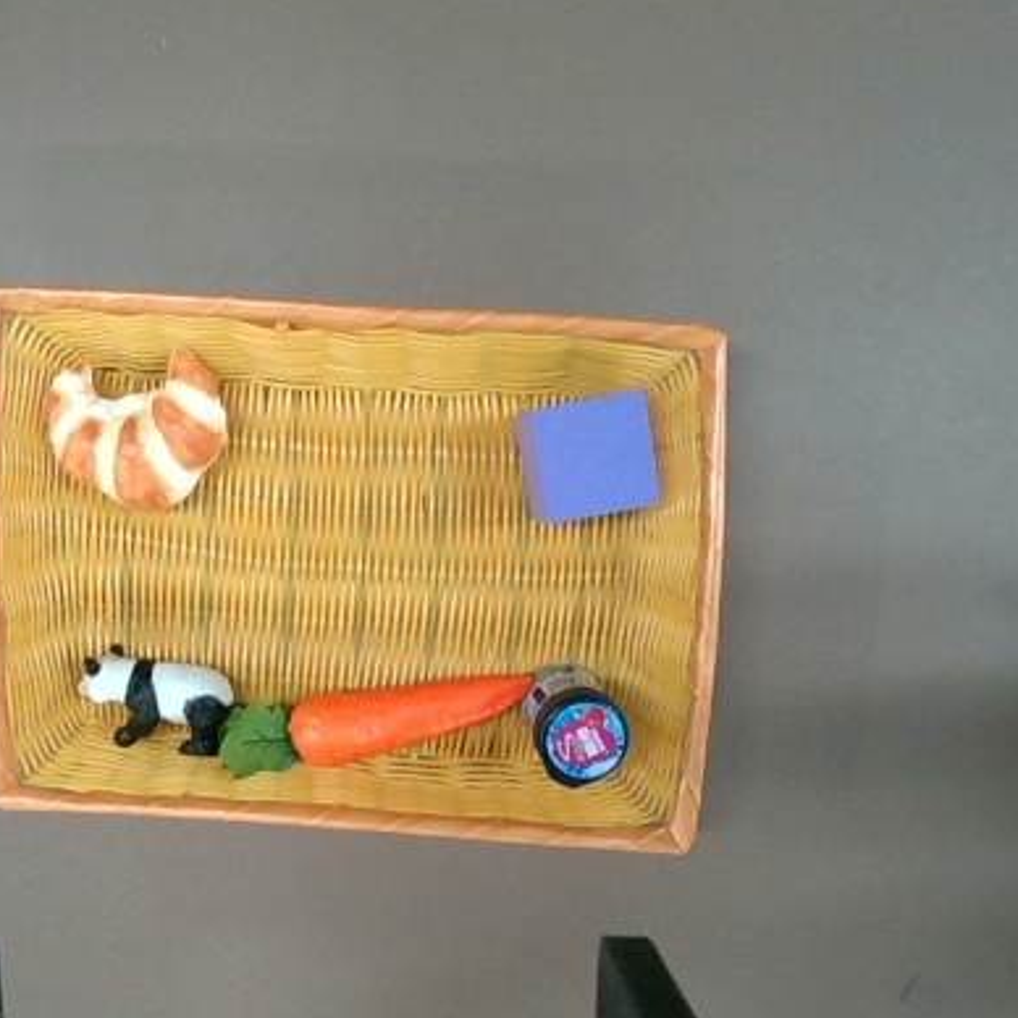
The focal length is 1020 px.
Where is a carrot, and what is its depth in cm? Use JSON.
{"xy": [339, 730], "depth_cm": 58.7}
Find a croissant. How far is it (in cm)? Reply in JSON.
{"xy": [148, 444], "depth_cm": 55.3}
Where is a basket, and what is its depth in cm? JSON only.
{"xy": [358, 547], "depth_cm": 60.3}
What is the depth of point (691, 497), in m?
0.542
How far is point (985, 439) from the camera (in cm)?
58.9
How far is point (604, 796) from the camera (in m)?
0.578
